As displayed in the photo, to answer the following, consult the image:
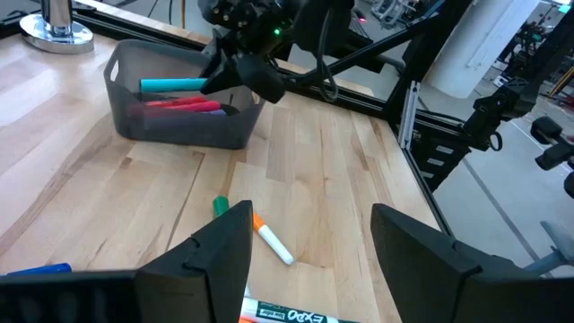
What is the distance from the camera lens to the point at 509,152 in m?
3.19

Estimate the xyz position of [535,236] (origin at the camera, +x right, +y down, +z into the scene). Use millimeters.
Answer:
(1767, 519, 2061)

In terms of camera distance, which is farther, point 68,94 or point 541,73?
point 541,73

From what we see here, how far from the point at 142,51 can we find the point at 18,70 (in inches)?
6.81

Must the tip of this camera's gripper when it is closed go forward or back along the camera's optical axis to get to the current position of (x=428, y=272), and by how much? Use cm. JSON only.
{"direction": "back", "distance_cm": 3.8}

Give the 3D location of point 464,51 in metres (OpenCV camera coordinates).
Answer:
(2.164, -1.395, 3.567)

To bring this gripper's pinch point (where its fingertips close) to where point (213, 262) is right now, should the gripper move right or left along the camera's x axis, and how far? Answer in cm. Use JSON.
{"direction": "left", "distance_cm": 2.7}

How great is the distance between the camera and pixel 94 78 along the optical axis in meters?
0.45

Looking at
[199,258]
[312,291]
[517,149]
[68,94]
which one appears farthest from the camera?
[517,149]

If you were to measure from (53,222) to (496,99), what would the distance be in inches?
32.92

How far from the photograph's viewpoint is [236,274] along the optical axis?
82 millimetres

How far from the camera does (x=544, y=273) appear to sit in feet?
2.54

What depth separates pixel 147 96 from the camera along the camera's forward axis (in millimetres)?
456

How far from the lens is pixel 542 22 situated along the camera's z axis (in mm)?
4091

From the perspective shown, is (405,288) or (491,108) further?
(491,108)

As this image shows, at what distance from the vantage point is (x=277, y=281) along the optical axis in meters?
0.29

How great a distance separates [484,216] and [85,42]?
242.1cm

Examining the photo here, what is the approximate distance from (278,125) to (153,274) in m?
0.49

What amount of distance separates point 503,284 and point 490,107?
78.6 cm

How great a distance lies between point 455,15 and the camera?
0.54m

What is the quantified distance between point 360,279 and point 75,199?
0.31 m

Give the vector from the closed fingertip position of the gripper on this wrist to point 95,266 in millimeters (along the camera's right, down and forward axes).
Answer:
(-177, 69, 138)

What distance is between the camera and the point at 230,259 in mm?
75

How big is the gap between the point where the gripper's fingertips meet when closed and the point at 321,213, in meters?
0.28

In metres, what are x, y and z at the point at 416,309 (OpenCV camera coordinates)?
(0.034, 0.039, 0.077)

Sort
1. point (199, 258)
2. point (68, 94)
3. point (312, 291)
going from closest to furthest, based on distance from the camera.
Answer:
point (199, 258)
point (312, 291)
point (68, 94)

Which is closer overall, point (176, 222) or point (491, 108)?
point (176, 222)
